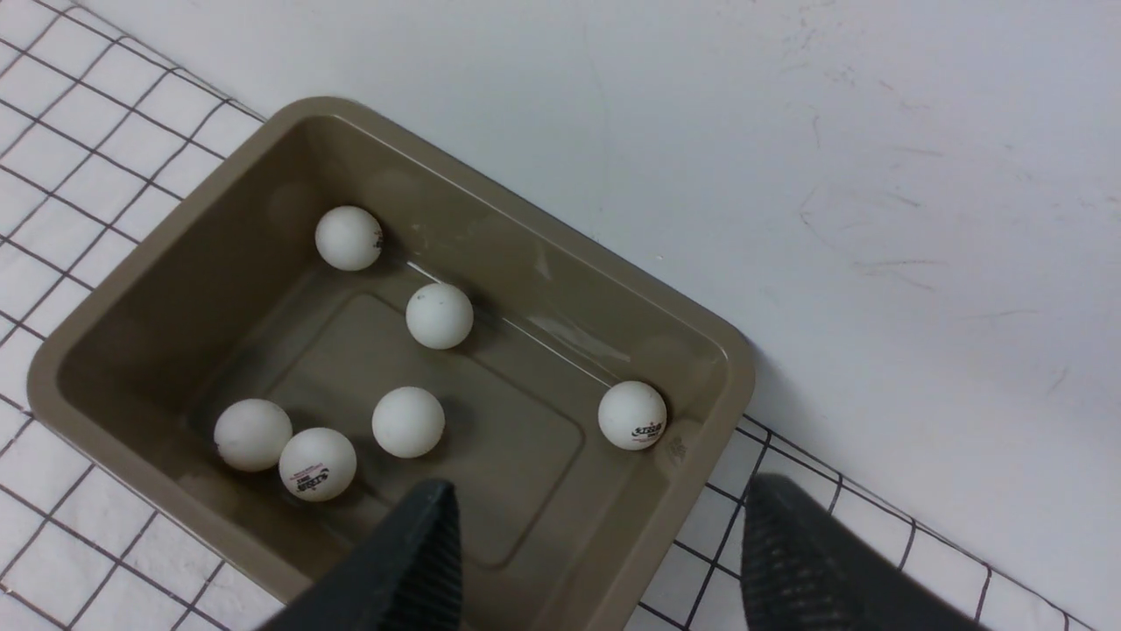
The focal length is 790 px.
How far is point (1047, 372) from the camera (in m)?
0.30
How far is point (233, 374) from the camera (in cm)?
48.1
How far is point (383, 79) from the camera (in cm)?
42.0
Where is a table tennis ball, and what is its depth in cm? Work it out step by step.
Location: (255, 426)
Edge pixels: (232, 466), (270, 401)
Apparent size = sqrt((270 - 232)**2 + (466 - 401)**2) = 75 px
True size ~ 3.9 cm
Distance from the camera = focal length * true size / apparent size = 790 * 3.9 / 75 = 41.1 cm
